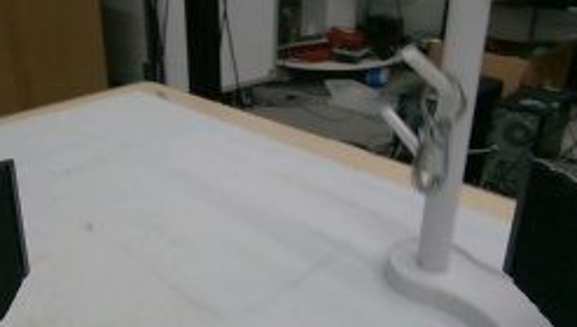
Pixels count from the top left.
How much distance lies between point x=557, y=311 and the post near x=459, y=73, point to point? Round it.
Around 23cm.
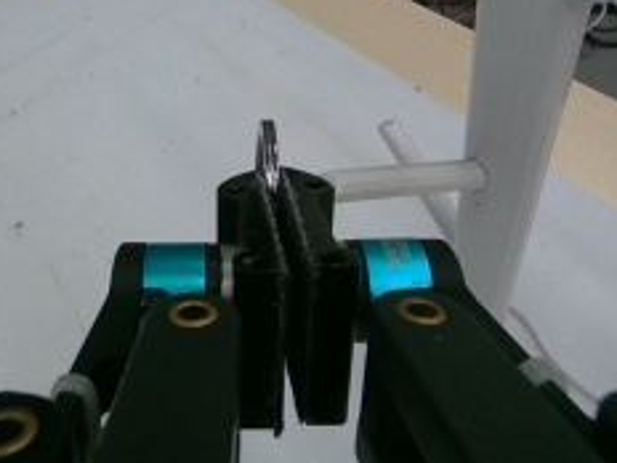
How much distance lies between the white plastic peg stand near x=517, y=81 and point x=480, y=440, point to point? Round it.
Around 9cm.
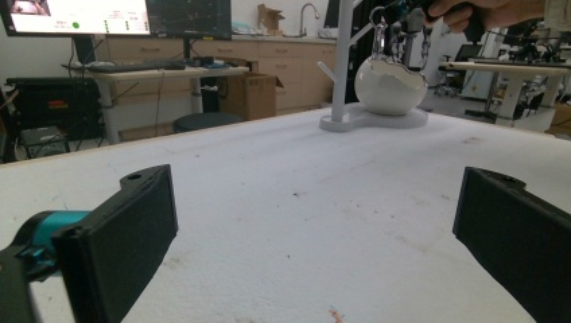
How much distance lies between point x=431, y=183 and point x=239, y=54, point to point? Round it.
Around 248cm.
